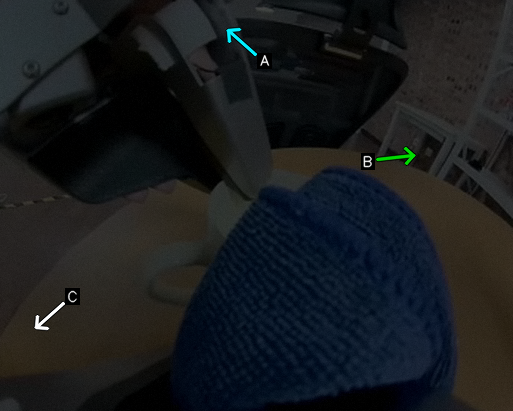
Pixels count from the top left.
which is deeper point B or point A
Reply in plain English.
Given point B and point A, the farther one from the lens is point B.
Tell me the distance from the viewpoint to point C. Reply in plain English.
The distance from the camera to point C is 0.103 meters.
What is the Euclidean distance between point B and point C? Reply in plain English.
As the crow flies, point B to point C is 3.117 meters.
